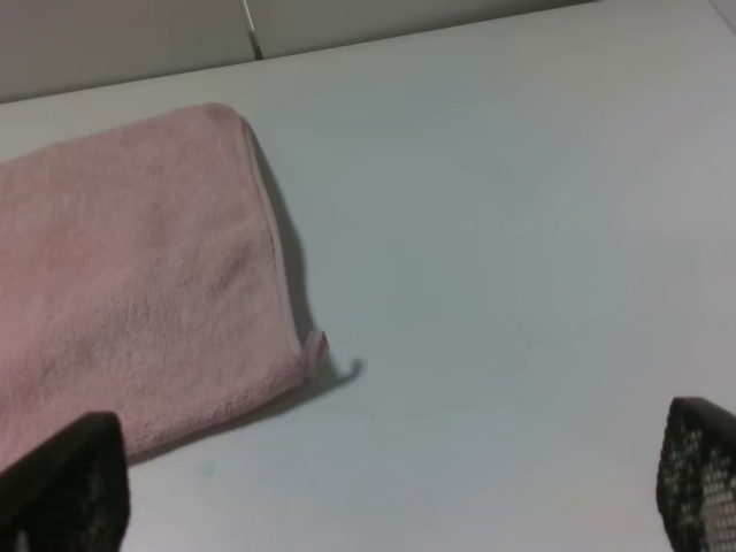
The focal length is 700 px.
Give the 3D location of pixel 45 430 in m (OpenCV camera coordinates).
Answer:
(-0.191, 0.090, 0.415)

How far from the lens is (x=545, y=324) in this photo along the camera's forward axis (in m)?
0.434

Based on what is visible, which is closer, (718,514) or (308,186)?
(718,514)

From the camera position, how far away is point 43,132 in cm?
62.5

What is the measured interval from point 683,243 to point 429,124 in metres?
0.216

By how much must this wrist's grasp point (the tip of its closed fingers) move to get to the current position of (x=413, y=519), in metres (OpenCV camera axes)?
(0.020, 0.096, 0.248)

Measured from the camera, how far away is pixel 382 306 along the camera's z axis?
459mm

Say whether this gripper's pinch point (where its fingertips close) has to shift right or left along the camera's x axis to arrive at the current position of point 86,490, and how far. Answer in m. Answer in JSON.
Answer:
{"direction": "left", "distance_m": 0.046}

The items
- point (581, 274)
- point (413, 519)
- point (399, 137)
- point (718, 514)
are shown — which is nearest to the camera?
point (718, 514)

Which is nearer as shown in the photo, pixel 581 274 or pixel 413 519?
pixel 413 519

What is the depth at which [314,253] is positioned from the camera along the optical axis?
49.6 cm

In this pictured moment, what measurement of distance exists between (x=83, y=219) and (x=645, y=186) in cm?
41.5

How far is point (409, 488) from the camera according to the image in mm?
379

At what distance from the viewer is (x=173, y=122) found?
1.971ft

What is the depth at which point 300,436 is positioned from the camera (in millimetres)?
407

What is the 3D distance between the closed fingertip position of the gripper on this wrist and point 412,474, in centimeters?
27.5

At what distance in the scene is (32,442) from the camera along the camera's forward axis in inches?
16.21

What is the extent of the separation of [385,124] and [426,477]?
30.6cm

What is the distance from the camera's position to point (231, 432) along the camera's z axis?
41.5 cm

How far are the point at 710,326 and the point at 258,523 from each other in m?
0.284

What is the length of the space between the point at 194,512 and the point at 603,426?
229 mm

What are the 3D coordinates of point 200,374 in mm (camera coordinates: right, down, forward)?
(-104, 59, 429)

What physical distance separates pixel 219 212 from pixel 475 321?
0.210 meters

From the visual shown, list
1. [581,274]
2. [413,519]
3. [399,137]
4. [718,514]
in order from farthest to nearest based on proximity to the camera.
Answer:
[399,137] > [581,274] > [413,519] > [718,514]

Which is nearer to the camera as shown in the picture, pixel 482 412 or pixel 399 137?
pixel 482 412

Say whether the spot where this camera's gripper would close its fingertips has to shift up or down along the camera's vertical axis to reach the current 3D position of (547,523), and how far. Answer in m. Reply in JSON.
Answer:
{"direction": "down", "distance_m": 0.095}

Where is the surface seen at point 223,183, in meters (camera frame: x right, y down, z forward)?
(-0.114, -0.073, 0.545)
